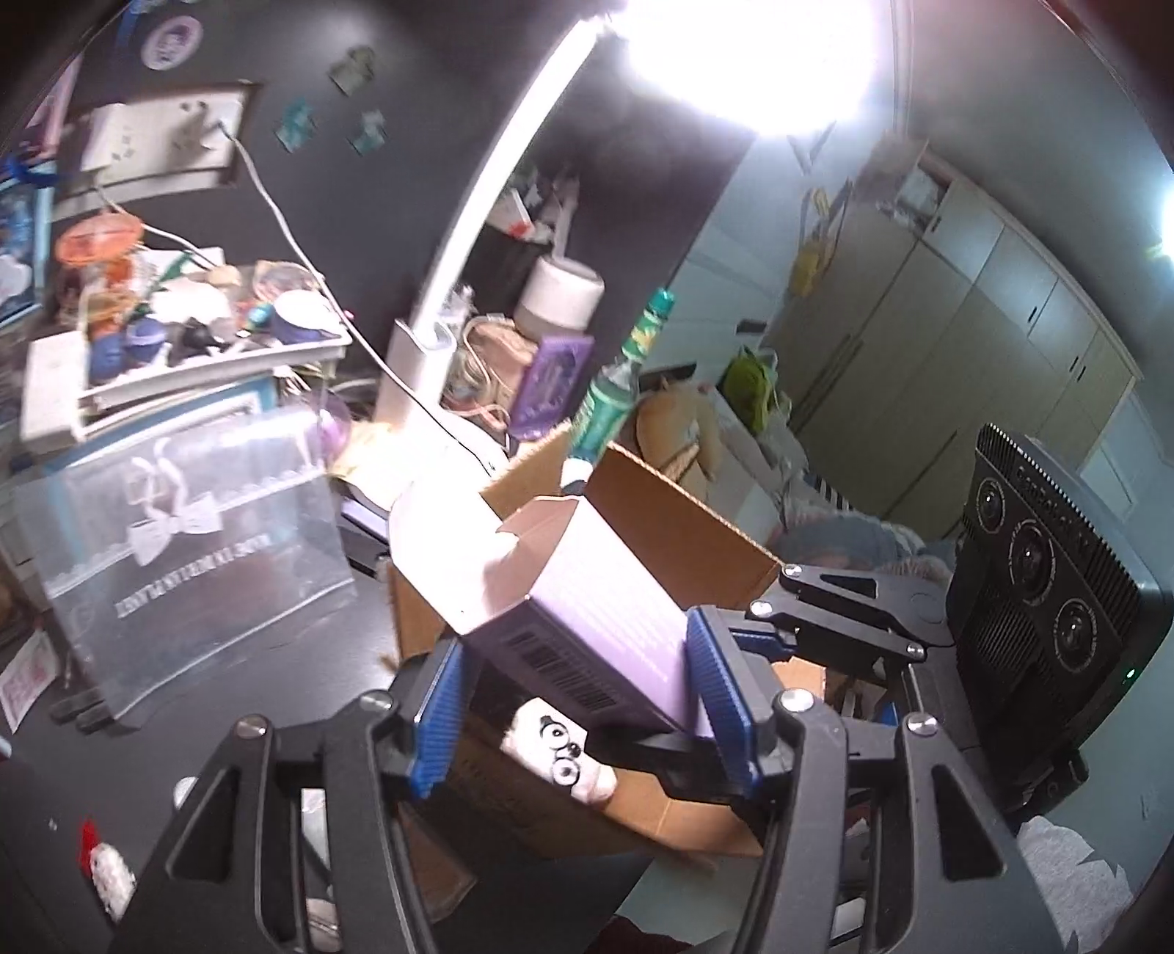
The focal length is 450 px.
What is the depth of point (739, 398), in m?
1.465
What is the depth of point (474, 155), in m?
0.388
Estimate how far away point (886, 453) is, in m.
2.161
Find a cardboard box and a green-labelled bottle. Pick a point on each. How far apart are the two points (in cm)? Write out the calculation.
Cardboard box: at (695, 555), depth ≈ 26.2 cm
Green-labelled bottle: at (613, 392), depth ≈ 43.6 cm
Difference across the image ≈ 14.3 cm
Depth difference = 43.6 - 26.2 = 17.4 cm
Straight-line distance = √(difference across the image² + depth difference²) = √(14.3² + 17.4²) = 22.5 cm
